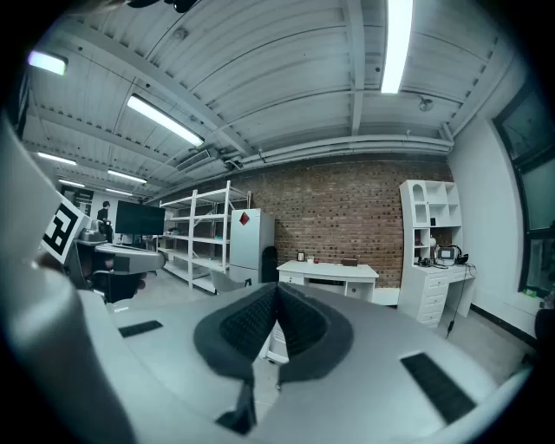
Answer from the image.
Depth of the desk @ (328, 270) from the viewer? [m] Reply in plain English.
Relative to the camera, the desk @ (328, 270) sits at a depth of 1.45 m.
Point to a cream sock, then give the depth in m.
I can't spot any cream sock.
